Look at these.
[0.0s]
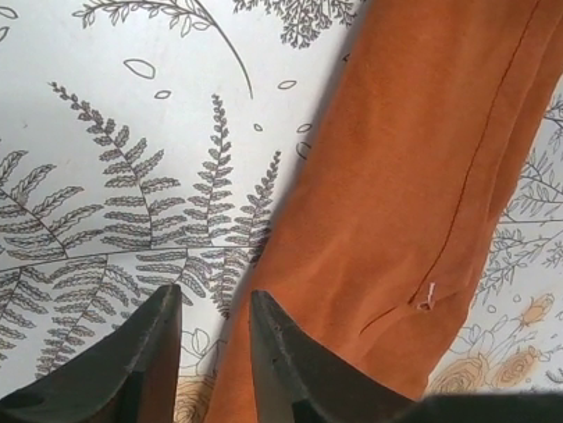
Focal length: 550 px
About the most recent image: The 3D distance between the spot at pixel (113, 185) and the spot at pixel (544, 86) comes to 14.8 centimetres.
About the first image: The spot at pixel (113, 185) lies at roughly 14.8 centimetres from the camera.
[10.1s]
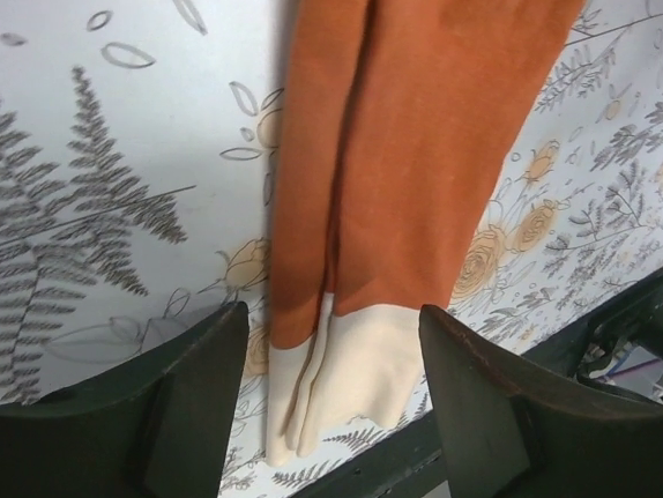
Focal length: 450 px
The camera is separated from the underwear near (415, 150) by 14.0 centimetres.
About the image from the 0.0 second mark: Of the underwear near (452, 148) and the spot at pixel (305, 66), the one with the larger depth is the underwear near (452, 148).
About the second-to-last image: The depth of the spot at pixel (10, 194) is 13.5 centimetres.
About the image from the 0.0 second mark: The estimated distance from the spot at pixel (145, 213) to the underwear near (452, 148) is 10.4 centimetres.
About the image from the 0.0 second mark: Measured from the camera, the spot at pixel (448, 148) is 18.9 centimetres away.
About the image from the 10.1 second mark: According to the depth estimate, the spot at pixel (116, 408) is 6.4 centimetres from the camera.
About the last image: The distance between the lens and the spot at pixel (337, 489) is 26.3 centimetres.
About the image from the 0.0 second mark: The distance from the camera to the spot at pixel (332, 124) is 16.4 centimetres.
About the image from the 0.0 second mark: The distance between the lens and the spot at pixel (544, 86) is 19.7 centimetres.
